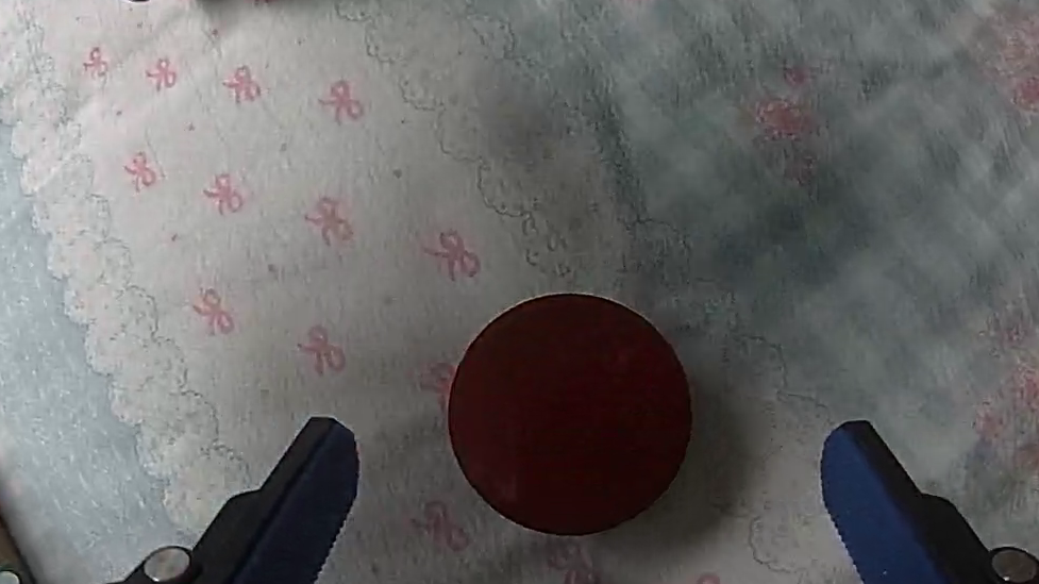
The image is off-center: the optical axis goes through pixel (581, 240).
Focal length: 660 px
Question: in camera coordinates (x right, y up, z backward), what is the position of the red lid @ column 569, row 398? use centimetres.
Answer: (-0.3, -3.0, -13.4)

